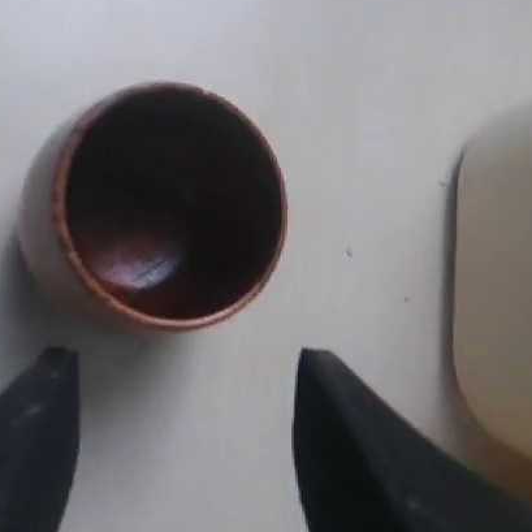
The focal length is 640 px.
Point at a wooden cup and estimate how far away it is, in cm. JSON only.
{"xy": [154, 215], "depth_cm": 23.6}
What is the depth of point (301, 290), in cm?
26.7
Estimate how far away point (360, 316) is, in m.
0.276
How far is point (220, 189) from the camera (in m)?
0.209
